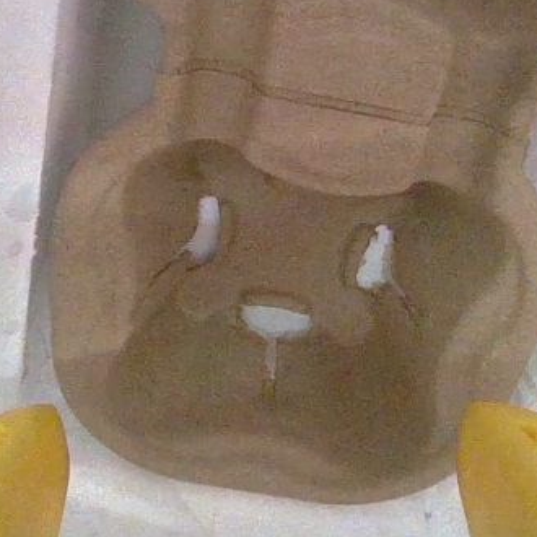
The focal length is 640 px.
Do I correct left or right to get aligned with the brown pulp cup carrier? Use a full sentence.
In the photo, the brown pulp cup carrier is found to the right of the gripper.
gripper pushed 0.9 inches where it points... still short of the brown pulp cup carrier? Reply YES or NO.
YES.
